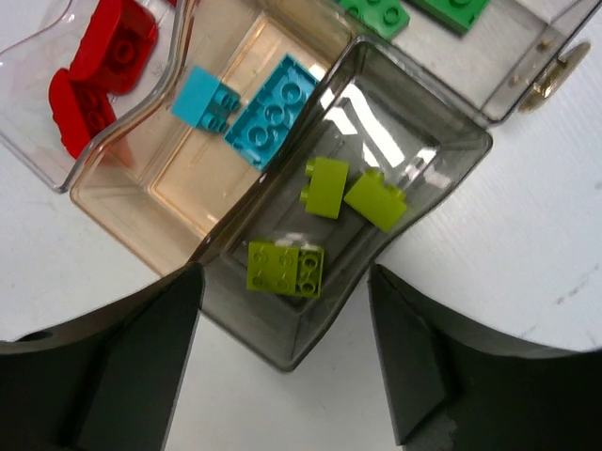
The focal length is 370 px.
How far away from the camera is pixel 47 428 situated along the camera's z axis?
0.210ft

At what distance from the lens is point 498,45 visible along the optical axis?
0.21 metres

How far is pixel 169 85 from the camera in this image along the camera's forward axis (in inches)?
8.21

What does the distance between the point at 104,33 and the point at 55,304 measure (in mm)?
211

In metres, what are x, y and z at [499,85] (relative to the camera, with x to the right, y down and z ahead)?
(0.118, -0.086, 0.217)

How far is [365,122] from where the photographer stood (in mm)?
232

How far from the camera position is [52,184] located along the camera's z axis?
0.20m

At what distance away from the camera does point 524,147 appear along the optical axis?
8.72 inches

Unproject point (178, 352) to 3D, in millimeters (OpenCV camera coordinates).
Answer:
(-41, 41, 123)

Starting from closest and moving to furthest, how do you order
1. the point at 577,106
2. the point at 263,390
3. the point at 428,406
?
the point at 428,406, the point at 577,106, the point at 263,390

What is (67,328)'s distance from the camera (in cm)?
8.2

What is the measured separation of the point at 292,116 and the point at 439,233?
12.0 centimetres

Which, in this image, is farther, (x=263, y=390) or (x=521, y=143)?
(x=263, y=390)

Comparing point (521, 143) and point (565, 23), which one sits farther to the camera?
point (521, 143)

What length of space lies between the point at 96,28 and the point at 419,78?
192 mm

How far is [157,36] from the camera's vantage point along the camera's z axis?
24.7 cm

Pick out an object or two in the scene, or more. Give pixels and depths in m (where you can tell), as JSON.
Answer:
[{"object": "white table", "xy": [527, 235], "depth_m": 0.229}, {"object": "clear bin", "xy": [38, 56]}, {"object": "tan-tinted bin", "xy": [180, 188], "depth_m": 0.262}]

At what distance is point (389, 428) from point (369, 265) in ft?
0.45
